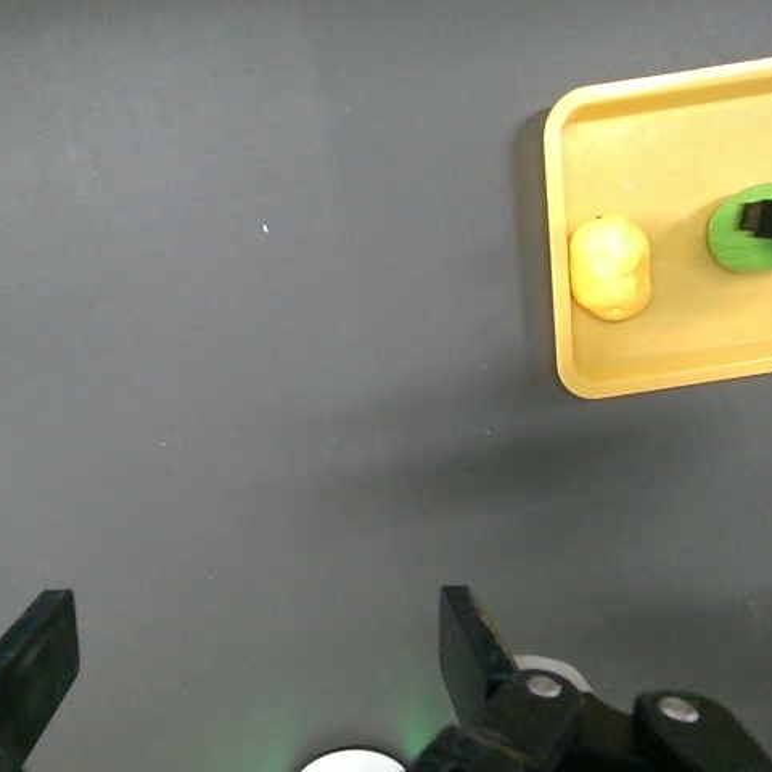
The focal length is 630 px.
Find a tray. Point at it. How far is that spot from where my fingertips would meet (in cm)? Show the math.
Where the fingertips would meet: pixel (260, 628), depth ≈ 16.4 cm
Tray: pixel (657, 148), depth ≈ 54.4 cm
Forward = object depth − fingertip depth = 54.4 − 16.4 = 38.0 cm
Right of the fingertips ≈ 32.5 cm
Down from the fingertips ≈ -27.7 cm
Distance = √(forward² + right² + down²) = √(38.0² + 32.5² + (-27.7)²) = 57.2 cm
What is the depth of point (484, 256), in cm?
56.2
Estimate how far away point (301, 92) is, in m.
0.528
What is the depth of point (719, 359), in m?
0.577
